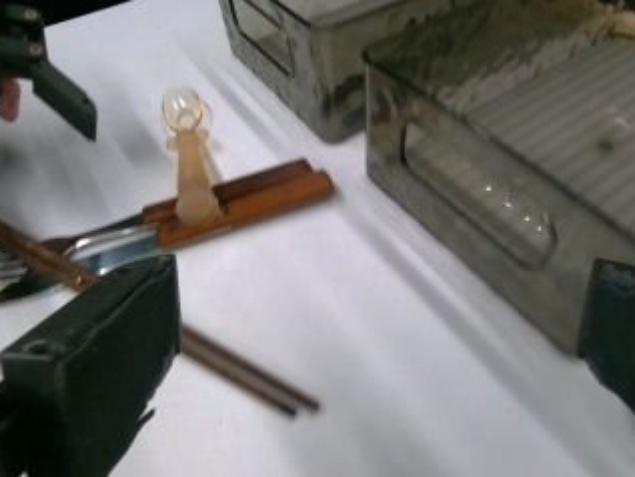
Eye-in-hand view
I'm trying to tell which is farther from the camera, the spot at pixel [321, 433] or the spot at pixel [337, 43].
Answer: The spot at pixel [337, 43] is the farther one.
Depth ordering question: the spot at pixel [207, 125] in front of the spot at pixel [273, 363] relative to the camera?
Answer: no
Which lies at a shorter distance from the camera: the spot at pixel [493, 387] or the spot at pixel [193, 267]?
Answer: The spot at pixel [493, 387] is in front.
How far back from the lens is the spot at pixel [419, 357]?
Answer: Looks like 186 mm.
Estimate the real-world distance between the spot at pixel [419, 357] and the spot at pixel [337, 43].
Answer: Straight line: 161 mm.
What distance separates the spot at pixel [321, 433] from the spot at pixel [193, 267]?
Answer: About 106 mm apart.
How far from the spot at pixel [493, 387] is the spot at pixel [207, 125]?
Answer: Just about 237 mm.
